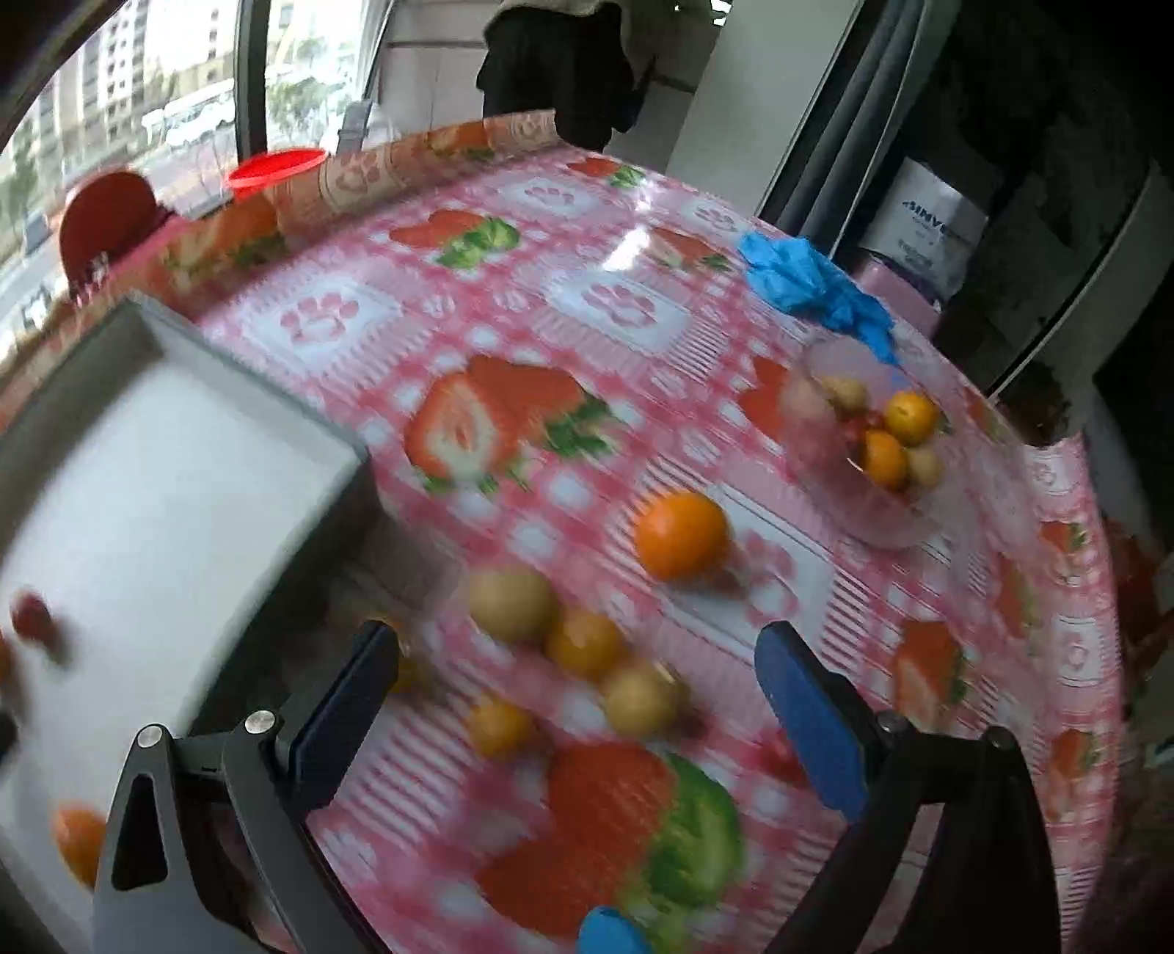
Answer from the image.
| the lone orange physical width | 0.034 meters |
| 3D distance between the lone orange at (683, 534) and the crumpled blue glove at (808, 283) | 0.285 meters |
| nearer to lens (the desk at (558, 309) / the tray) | the tray |
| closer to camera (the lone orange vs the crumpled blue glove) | the lone orange |
